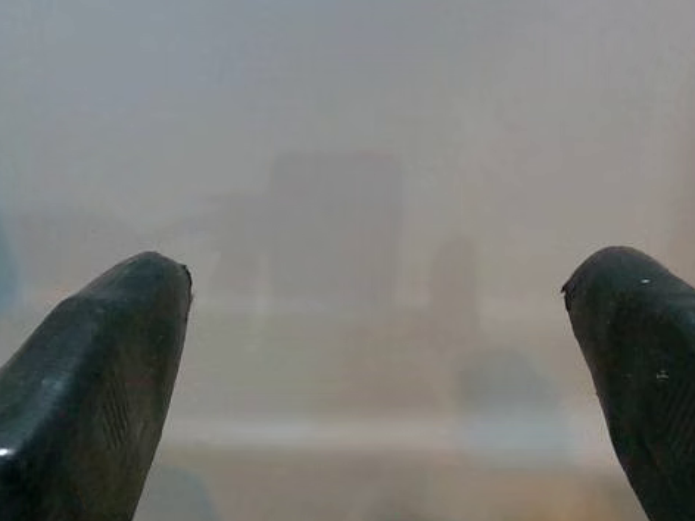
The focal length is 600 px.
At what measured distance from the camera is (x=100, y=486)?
6.7 centimetres

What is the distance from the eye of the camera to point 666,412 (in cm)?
7.5

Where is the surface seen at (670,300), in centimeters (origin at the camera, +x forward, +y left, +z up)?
(7.6, -4.1, -0.5)

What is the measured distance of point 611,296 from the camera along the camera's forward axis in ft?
0.28

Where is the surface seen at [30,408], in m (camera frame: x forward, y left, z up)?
(0.059, 0.032, -0.015)

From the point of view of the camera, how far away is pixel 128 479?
74mm

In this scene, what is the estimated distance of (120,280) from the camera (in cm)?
8.4

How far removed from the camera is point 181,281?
0.326 feet

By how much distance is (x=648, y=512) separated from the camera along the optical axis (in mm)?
77

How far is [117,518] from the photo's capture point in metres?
0.07

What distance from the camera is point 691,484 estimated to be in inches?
2.79

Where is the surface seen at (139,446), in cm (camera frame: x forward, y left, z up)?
(7.7, 2.7, -2.4)
